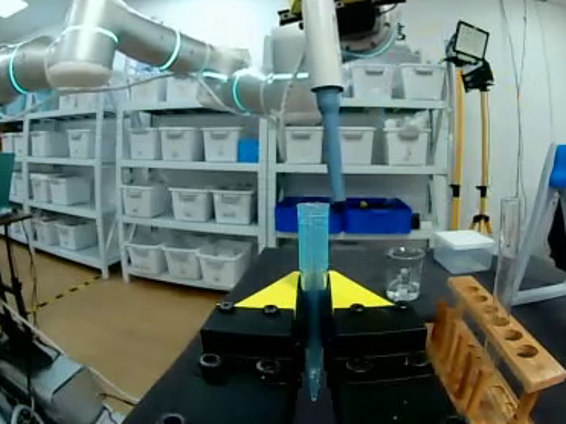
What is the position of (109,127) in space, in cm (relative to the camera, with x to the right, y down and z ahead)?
(-151.5, -65.9, 241.7)

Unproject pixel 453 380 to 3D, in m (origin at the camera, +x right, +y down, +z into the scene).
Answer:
(0.163, 0.180, 0.261)

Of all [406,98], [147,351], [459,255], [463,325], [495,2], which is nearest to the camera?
[463,325]

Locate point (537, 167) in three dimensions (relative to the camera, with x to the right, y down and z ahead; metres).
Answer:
(2.200, -0.300, 2.141)

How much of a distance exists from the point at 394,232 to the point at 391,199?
0.531 metres

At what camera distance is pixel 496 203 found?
224.7 centimetres

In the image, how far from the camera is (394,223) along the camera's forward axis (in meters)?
1.881

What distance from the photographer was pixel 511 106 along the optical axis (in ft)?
6.945

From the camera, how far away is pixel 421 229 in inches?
77.58

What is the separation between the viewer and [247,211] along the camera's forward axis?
2.158 metres

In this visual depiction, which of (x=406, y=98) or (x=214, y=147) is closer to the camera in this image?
(x=406, y=98)

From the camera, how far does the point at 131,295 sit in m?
2.145

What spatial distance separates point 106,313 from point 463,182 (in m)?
2.764

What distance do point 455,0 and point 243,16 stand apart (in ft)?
6.261

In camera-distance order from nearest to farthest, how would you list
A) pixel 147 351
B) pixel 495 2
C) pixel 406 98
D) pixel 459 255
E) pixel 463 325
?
pixel 463 325 < pixel 459 255 < pixel 147 351 < pixel 406 98 < pixel 495 2

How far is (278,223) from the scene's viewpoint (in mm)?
2035

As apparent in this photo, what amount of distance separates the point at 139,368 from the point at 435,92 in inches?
90.99

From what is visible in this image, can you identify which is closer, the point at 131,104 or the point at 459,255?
the point at 459,255

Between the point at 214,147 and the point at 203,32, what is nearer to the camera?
the point at 214,147

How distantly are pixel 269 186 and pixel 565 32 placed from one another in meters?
3.224

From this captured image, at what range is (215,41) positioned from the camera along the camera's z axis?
247.7 centimetres

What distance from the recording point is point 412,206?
2.403 metres

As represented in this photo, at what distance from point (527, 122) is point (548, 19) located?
1.189 m
